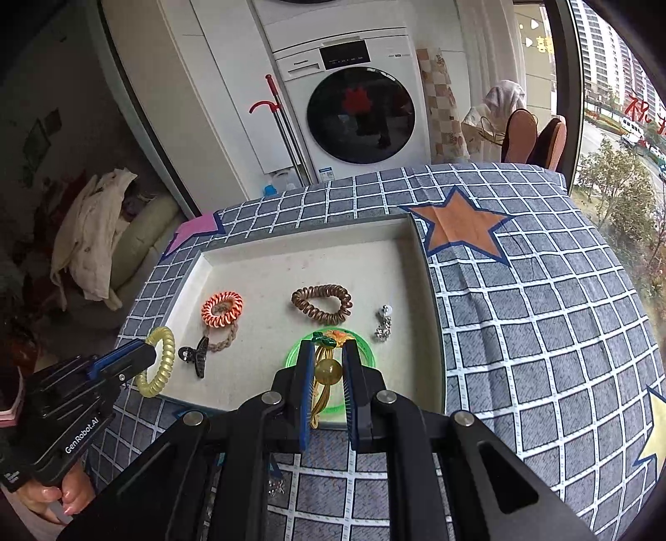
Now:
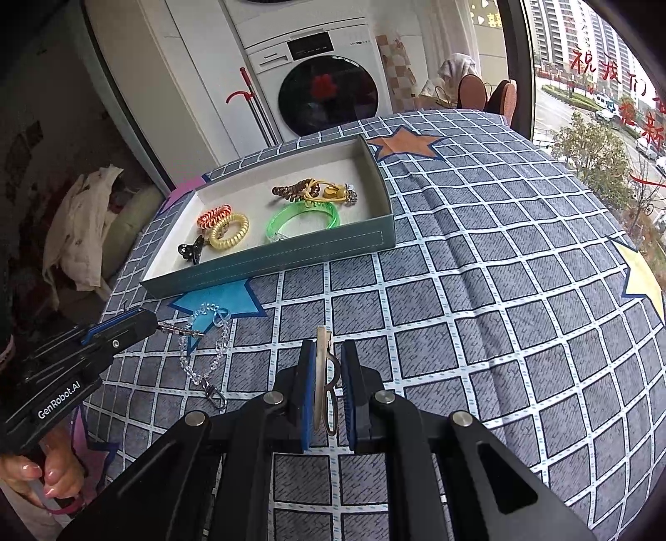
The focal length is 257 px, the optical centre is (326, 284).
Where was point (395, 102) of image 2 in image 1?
[431, 123]
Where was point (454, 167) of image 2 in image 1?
[520, 283]
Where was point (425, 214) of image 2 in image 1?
[479, 373]
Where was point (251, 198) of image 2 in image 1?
[266, 282]
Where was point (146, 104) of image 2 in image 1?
[162, 108]
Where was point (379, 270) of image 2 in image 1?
hidden
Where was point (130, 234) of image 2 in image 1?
[141, 249]
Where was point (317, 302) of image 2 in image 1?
[339, 480]
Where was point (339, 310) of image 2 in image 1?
[361, 494]
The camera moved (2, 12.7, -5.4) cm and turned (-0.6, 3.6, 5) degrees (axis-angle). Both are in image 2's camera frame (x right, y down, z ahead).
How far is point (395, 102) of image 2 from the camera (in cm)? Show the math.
In image 1: (431, 123)
Lens distortion: too large to triangulate
Depth ≈ 107.9 cm
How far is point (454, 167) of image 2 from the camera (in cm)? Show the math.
In image 1: (520, 283)
Lens distortion: too large to triangulate
Depth ≈ 27.0 cm
